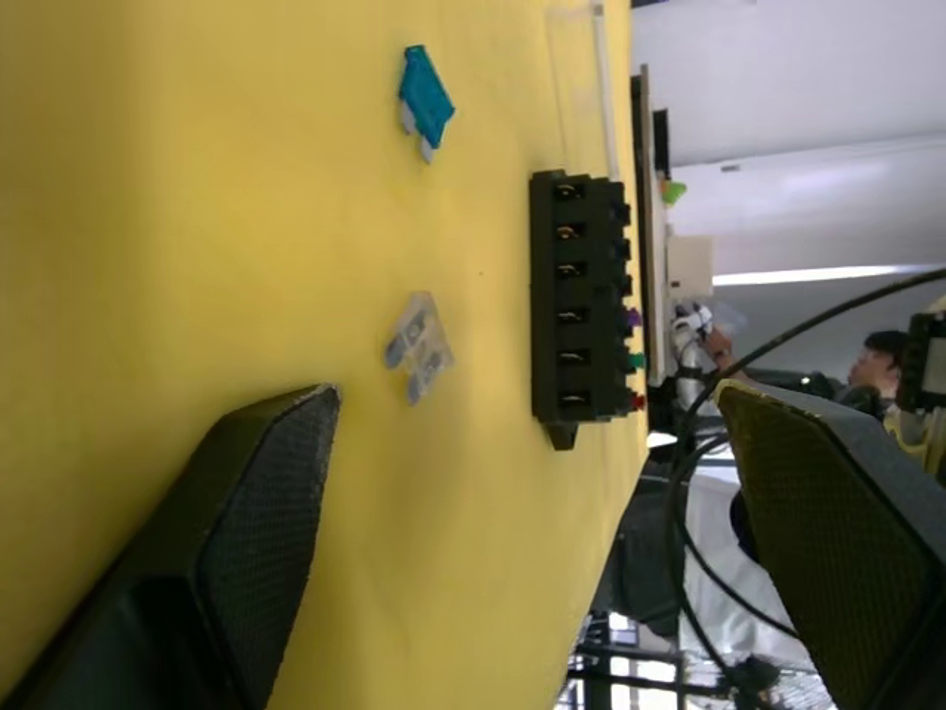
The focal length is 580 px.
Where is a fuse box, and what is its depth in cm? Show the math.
Location: (586, 305)
Endpoints: (585, 176), (589, 421)
Apparent size = √((589 - 585)² + (421 - 176)²) = 245 px
True size ≈ 9.3 cm
Depth = focal length · true size / apparent size = 580 · 9.3 / 245 = 22.0 cm
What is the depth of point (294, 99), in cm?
9.1
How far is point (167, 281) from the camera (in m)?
0.07
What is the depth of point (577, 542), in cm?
26.2
